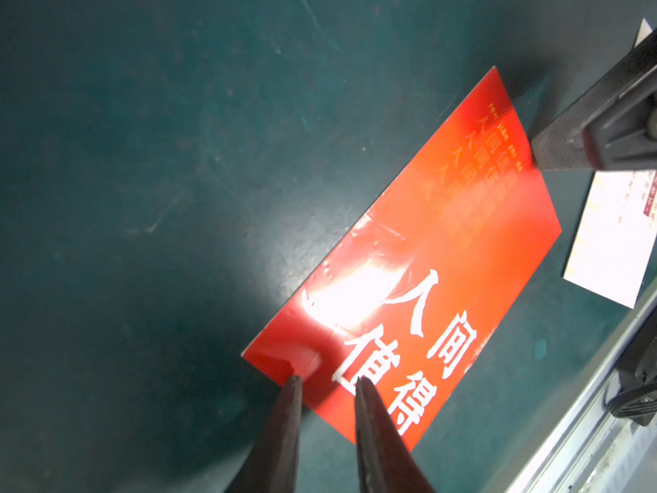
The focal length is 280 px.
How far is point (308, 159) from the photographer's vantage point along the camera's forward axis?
3.37 inches

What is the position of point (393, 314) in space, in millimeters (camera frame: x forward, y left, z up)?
(109, -26, -25)

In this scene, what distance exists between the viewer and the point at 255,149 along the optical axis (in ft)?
0.259

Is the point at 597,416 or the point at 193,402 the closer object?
the point at 193,402

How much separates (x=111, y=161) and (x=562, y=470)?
302mm

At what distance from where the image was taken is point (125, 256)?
0.069 m

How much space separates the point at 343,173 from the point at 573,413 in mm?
227

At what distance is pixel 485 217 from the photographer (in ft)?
0.402

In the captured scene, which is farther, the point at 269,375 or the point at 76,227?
the point at 269,375

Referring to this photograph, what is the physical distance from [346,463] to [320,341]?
5.2 centimetres

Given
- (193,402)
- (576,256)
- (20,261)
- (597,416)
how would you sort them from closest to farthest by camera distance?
1. (20,261)
2. (193,402)
3. (576,256)
4. (597,416)

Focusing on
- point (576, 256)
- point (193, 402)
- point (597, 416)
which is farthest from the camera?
point (597, 416)

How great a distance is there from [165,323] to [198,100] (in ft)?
0.184

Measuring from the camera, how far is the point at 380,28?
88 mm

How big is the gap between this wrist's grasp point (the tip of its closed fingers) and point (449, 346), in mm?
62

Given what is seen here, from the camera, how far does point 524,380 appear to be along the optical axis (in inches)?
6.09

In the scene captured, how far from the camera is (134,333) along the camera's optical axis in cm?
7.3

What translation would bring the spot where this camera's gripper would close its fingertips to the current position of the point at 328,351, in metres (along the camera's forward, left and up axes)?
(0.004, 0.001, 0.013)

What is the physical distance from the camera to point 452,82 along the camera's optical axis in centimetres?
10.4

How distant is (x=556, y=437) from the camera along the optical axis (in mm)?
183

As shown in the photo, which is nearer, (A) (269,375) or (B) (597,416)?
(A) (269,375)

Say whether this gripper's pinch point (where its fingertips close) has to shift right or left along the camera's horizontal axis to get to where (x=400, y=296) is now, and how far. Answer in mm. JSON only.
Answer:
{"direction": "right", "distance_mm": 27}

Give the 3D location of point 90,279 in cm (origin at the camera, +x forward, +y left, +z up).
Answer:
(6.7, 5.8, -0.7)

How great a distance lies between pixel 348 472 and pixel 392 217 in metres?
0.096

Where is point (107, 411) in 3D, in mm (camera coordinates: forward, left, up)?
(73, 58, -40)

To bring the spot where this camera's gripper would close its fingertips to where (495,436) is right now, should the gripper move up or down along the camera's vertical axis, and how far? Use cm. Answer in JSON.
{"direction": "down", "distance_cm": 4.9}
